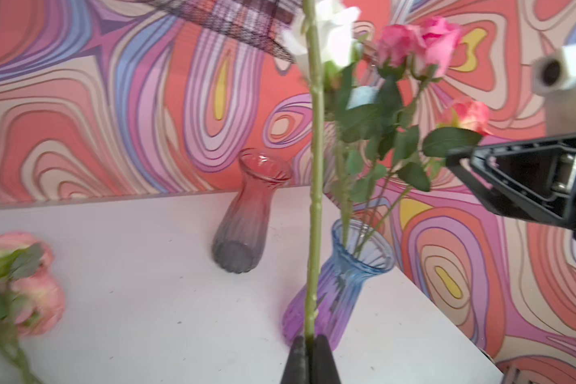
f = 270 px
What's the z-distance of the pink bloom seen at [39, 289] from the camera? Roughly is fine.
33 cm
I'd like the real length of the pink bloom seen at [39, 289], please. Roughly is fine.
7 cm
